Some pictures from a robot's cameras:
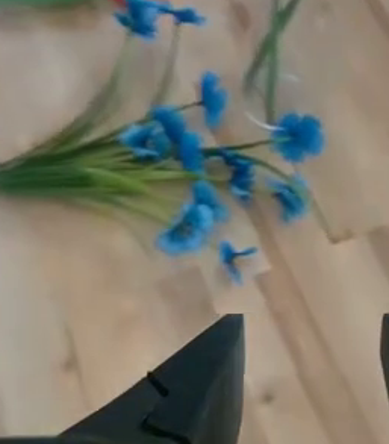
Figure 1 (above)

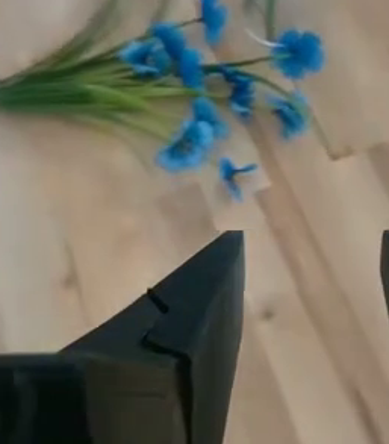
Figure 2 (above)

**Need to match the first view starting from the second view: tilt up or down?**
up

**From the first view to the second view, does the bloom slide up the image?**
yes

